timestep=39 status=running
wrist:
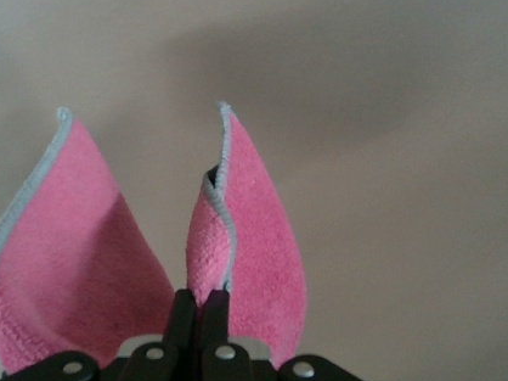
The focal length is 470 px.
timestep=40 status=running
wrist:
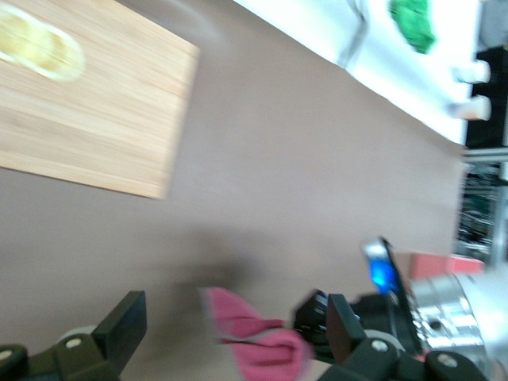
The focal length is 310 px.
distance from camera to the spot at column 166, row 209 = 452 millimeters
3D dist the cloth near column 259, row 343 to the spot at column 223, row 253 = 204 millimeters
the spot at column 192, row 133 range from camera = 469 millimeters
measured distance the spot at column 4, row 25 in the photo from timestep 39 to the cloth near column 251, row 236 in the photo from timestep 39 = 271 millimeters
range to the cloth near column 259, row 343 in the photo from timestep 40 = 327 millimeters
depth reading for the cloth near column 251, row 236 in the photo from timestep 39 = 192 millimeters
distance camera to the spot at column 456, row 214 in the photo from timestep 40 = 1067 millimeters
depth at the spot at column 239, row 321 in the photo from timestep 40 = 346 millimeters
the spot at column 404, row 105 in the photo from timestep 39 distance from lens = 434 millimeters
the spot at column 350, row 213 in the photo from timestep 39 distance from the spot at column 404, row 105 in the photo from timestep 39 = 119 millimeters
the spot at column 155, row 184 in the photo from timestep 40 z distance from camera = 437 millimeters
